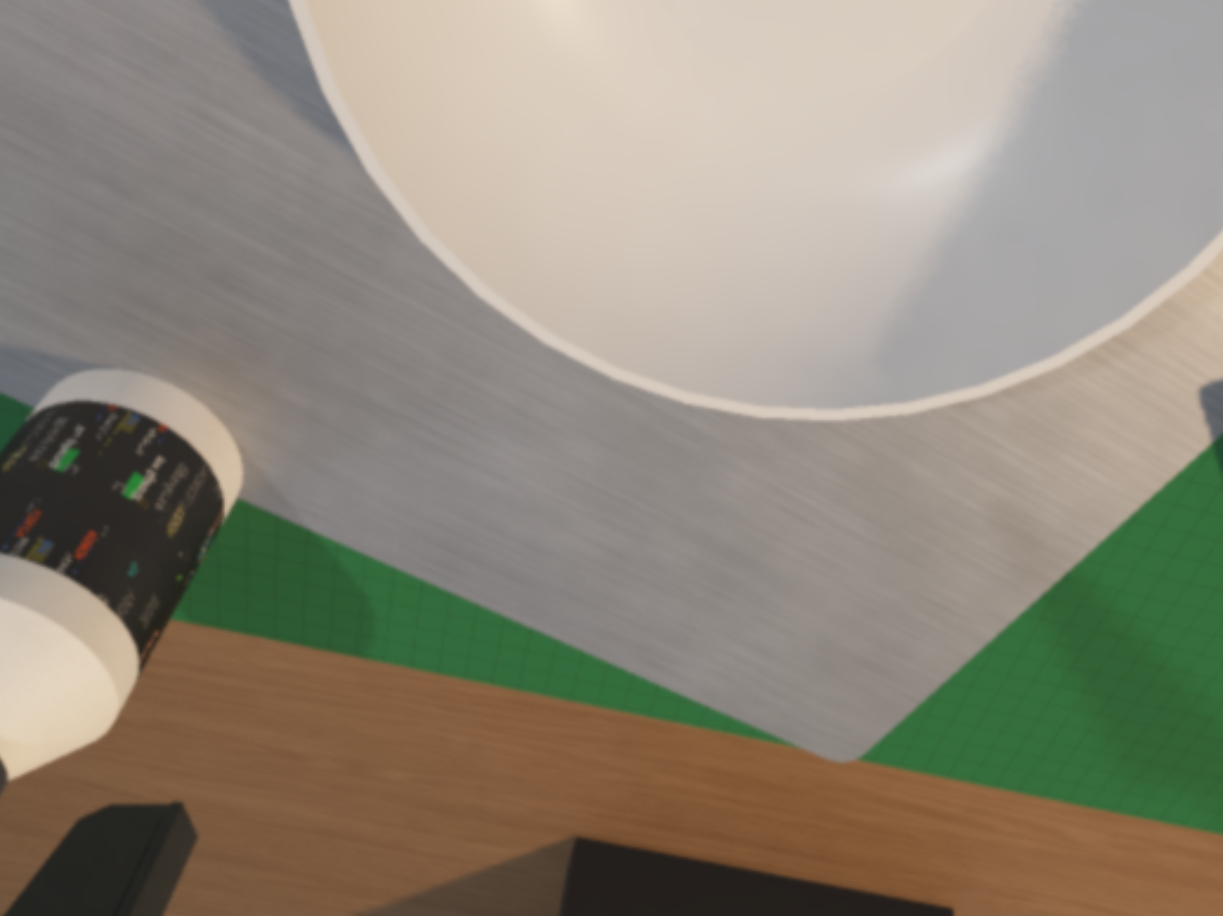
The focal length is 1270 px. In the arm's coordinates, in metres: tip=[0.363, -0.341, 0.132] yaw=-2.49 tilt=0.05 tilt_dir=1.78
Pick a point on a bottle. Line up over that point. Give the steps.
Bottle: pixel (93, 553)
Where the gripper would land: above the image
Offset right in the image ~ -0.172 m
Offset up in the image ~ -0.119 m
Image right, in the arm's axes = (cos(yaw), sin(yaw)) = (cos(-2.49), sin(-2.49)) = (-0.795, -0.606)
Image up, in the arm's axes = (-sin(yaw), cos(yaw)) = (0.606, -0.795)
Move = offset right * image right + offset up * image up = -0.172 * (-0.795, -0.606) + (-0.119) * (0.606, -0.795) = (0.065, 0.199) m
Target = tip + move = (0.363, -0.341) + (0.065, 0.199) = (0.428, -0.142) m
Length of the move = sqrt(0.065**2 + 0.199**2) = 0.209 m
Lined up already (within 0.02 m)? 0.209 >= 0.02, so no
